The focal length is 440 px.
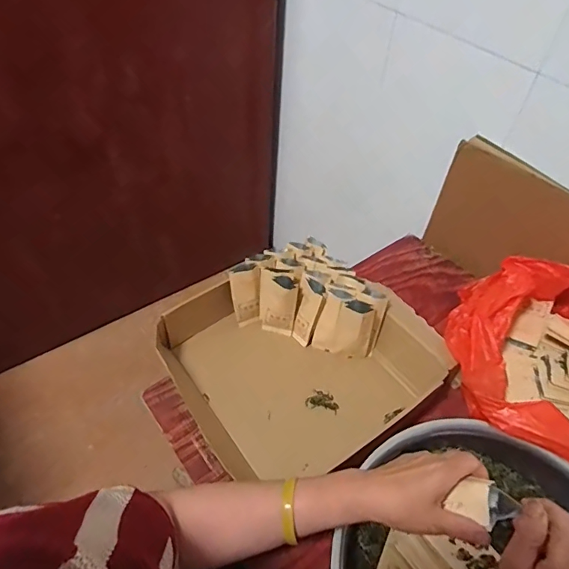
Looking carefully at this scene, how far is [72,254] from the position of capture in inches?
41.96

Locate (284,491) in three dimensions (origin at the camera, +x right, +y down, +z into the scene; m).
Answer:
(0.000, 0.216, 0.456)

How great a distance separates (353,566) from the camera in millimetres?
472

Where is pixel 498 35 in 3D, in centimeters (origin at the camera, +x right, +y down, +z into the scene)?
(33.5, -39.1, 68.6)

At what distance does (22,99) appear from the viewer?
0.790m

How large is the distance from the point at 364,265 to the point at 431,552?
0.497m

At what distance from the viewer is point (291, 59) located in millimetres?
1044

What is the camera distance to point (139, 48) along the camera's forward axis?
84.2cm

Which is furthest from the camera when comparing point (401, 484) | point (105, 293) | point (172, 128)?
point (105, 293)

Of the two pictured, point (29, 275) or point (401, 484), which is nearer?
point (401, 484)

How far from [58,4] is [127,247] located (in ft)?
1.841

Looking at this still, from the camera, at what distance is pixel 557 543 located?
1.202 feet

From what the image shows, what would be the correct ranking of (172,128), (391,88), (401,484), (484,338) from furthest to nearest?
(172,128)
(391,88)
(484,338)
(401,484)

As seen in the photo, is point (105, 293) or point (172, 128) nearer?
point (172, 128)

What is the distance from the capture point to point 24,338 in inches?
44.54

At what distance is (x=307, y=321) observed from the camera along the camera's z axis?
693 millimetres

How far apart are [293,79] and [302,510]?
956 millimetres

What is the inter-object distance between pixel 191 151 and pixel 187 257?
296mm

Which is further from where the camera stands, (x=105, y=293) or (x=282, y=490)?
(x=105, y=293)

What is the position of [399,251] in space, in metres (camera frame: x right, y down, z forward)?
(0.230, -0.065, 0.875)

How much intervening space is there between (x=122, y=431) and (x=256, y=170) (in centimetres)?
75.1

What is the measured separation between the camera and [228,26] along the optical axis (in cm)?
92.1

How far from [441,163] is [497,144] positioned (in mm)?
107
